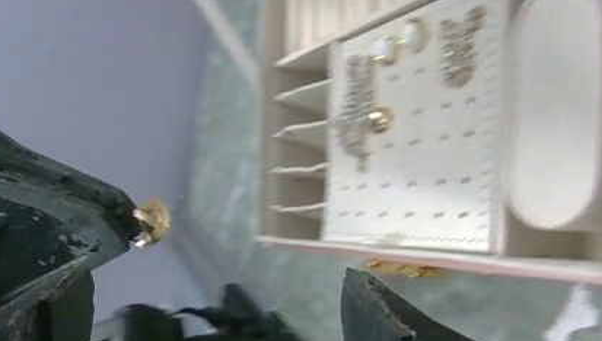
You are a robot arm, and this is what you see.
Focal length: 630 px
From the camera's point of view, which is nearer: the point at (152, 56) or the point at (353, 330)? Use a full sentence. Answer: In the depth comparison of the point at (152, 56) and the point at (353, 330), the closer one is the point at (353, 330).
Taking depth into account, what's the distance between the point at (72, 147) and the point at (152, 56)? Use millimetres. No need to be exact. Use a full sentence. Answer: The point at (152, 56) lies at a distance from the point at (72, 147) of about 134 mm.
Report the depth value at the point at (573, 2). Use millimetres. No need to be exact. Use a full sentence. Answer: The photo places the point at (573, 2) at a depth of 184 mm.
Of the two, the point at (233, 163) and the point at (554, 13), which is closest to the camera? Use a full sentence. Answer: When the point at (233, 163) and the point at (554, 13) are compared by distance to the camera, the closer is the point at (554, 13).
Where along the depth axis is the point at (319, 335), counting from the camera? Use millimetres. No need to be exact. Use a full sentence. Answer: Seen from the camera, the point at (319, 335) lies at a depth of 453 mm.
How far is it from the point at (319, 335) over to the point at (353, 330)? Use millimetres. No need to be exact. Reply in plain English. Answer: Straight-line distance, the point at (319, 335) to the point at (353, 330): 333 mm.
